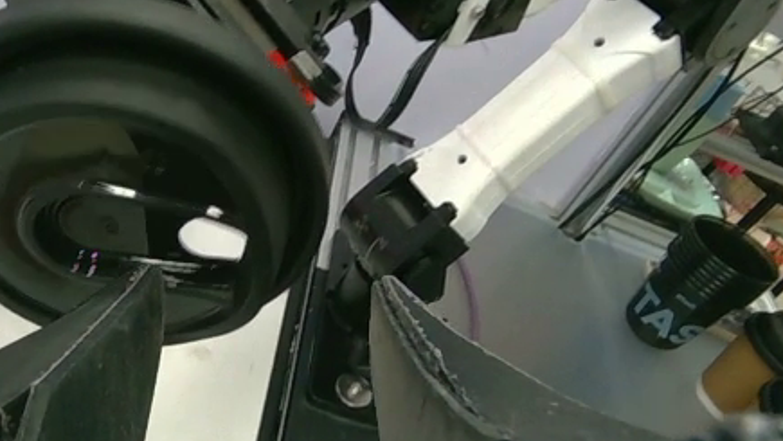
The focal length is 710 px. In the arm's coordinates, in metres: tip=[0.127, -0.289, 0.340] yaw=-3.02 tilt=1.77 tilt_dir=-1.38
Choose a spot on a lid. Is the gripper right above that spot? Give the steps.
Lid: at (121, 153)
Where the gripper would land: (264, 287)
Offset right in the image ≈ -0.035 m
Offset up in the image ≈ 0.008 m
Image right, in the arm's axes = (cos(yaw), sin(yaw)) = (cos(-3.02), sin(-3.02)) = (-0.993, -0.121)
Image up, in the arm's axes = (-sin(yaw), cos(yaw)) = (0.121, -0.993)
Move = offset right * image right + offset up * image up = -0.035 * (-0.993, -0.121) + 0.008 * (0.121, -0.993) = (0.036, -0.004) m
Target = tip + move = (0.127, -0.289) + (0.036, -0.004) = (0.163, -0.293) m
Length of the move = sqrt(0.036^2 + (-0.004)^2) = 0.036 m
Lined up (within 0.02 m)? 0.036 >= 0.02, so no
